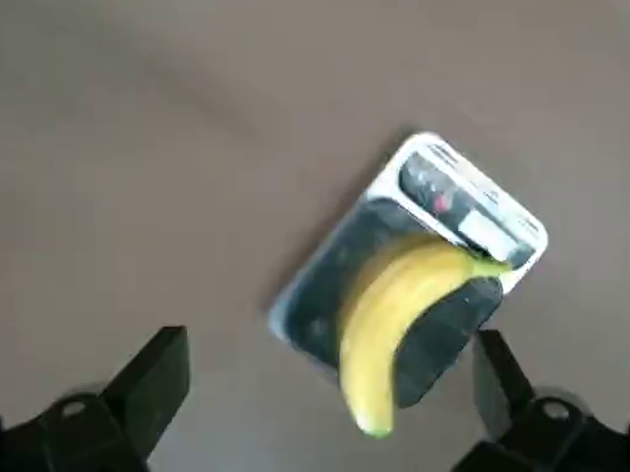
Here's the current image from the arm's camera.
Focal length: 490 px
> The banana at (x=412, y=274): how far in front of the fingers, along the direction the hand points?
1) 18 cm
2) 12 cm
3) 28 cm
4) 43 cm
1
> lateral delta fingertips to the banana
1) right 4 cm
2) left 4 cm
1
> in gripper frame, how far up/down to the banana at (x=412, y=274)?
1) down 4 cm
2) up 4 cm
1
